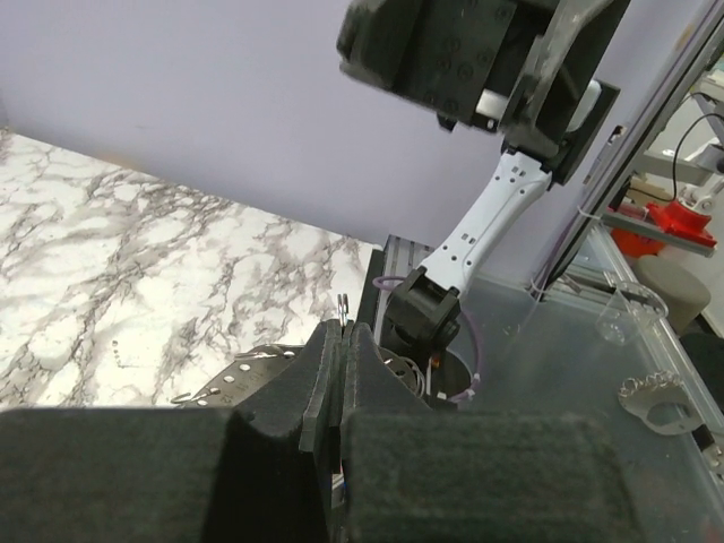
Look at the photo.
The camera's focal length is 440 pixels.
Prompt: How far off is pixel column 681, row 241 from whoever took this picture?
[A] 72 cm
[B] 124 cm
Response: B

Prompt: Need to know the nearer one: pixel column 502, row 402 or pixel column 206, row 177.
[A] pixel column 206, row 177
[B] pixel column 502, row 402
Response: B

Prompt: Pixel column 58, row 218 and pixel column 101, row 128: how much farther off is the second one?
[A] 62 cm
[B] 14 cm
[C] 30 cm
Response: B

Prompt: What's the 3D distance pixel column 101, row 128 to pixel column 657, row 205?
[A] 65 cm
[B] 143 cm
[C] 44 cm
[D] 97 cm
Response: B

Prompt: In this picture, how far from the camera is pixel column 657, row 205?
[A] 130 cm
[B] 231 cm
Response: A

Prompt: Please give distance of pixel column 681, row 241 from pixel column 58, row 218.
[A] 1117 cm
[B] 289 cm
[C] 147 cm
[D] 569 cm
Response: C

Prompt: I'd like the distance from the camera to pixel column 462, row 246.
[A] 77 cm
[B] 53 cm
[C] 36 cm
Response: B

